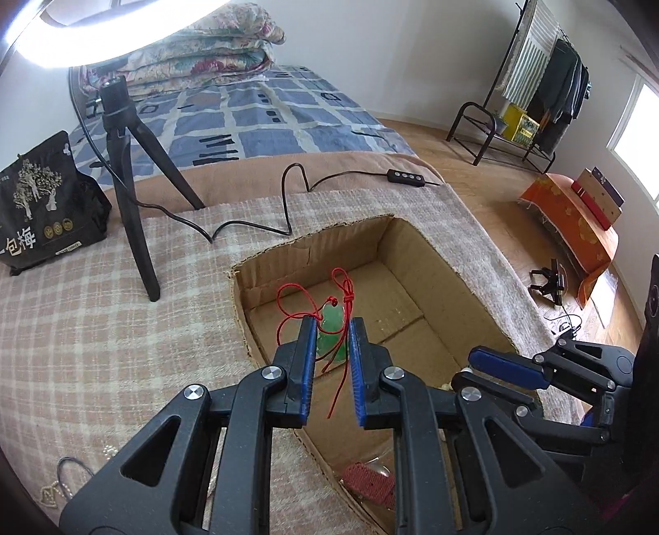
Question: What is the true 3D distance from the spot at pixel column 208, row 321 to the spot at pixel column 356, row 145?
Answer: 43.6 cm

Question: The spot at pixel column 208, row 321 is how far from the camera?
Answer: 19.8 cm

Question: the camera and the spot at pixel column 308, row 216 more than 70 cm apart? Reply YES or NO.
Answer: NO

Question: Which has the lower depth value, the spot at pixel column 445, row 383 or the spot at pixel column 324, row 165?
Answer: the spot at pixel column 445, row 383

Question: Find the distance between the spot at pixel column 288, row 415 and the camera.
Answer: 6.5 cm

